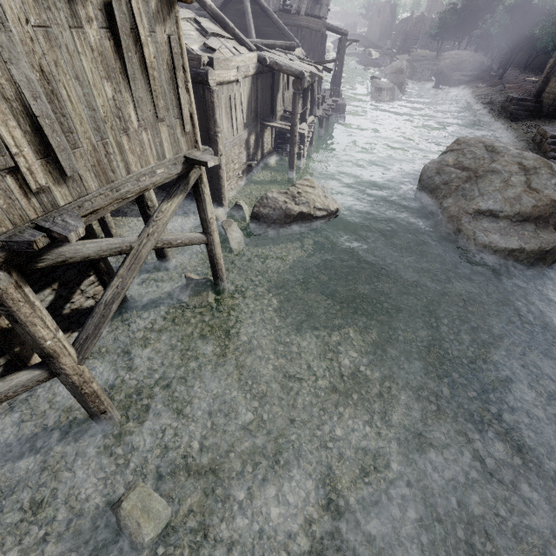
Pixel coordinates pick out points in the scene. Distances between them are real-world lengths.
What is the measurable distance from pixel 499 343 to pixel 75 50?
11893 mm

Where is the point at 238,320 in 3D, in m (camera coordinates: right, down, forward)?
(-1.24, 1.33, 8.75)

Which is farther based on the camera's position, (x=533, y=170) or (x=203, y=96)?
(x=533, y=170)

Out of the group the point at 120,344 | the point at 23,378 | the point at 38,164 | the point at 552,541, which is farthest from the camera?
the point at 120,344

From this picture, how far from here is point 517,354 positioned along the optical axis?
27.4ft

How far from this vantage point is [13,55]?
10.4ft

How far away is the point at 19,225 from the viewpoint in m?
3.65

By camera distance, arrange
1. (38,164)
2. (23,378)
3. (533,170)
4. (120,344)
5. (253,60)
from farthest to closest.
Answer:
1. (253,60)
2. (533,170)
3. (120,344)
4. (23,378)
5. (38,164)

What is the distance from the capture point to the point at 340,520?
5336 millimetres

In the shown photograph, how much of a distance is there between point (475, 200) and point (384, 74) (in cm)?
4686

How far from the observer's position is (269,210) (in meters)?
11.5

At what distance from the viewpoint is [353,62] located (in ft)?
226

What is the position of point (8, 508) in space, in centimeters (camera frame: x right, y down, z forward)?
(-493, 422, 509)

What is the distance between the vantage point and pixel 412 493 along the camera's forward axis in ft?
18.6

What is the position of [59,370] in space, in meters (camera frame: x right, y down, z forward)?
(-3.70, 1.57, 4.71)

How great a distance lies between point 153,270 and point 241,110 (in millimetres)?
8675

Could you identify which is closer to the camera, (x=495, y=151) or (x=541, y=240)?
(x=541, y=240)

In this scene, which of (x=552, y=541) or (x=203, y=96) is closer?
(x=552, y=541)

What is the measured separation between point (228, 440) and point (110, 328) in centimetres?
468

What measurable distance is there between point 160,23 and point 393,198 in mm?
14085

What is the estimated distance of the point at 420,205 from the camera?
49.4ft

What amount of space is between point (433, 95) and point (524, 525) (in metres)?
49.4

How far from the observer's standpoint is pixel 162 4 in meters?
4.74
